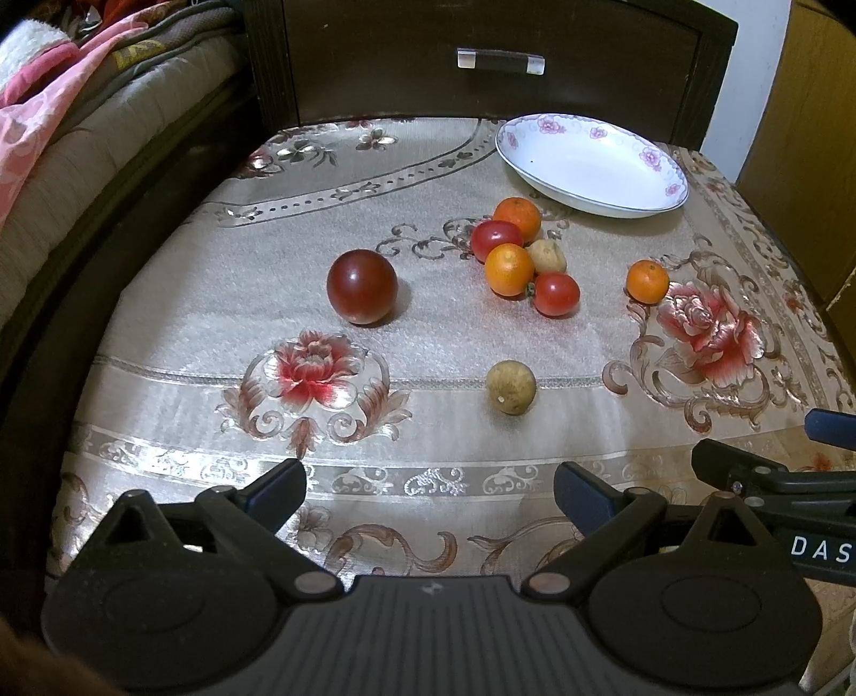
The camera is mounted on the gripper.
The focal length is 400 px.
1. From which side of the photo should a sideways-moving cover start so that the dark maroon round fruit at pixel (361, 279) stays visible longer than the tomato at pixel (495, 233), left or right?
right
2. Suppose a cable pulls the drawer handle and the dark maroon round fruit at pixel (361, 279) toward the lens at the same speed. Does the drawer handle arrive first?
no
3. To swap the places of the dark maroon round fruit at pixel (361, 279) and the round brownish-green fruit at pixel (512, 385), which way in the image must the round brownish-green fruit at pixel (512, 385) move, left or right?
left
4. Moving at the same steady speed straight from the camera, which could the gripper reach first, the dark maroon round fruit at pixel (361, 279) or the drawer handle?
the dark maroon round fruit
